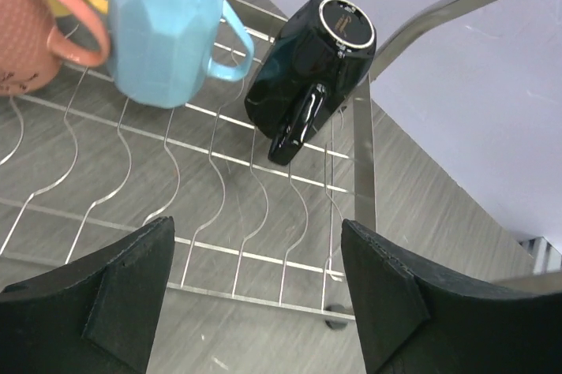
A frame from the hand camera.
Q1. Which way should the light blue cup located at column 163, row 26 slide to reach the nearer side edge of the photo, right or left?
a: right
b: left
A1. b: left

Q2. Someone meant to say 'the left one' of the light blue cup located at column 163, row 26 and the black cup located at column 315, row 66, as the camera sees them, but said 'the right one' by mistake. Which did they intend, the light blue cup located at column 163, row 26 or the black cup located at column 315, row 66?
a: the light blue cup
b: the black cup
A2. a: the light blue cup

Q3. If the black cup located at column 315, row 66 were pushed farther away from the gripper in the camera view, which side of the gripper would it end up on, left or right?
a: right
b: left
A3. a: right

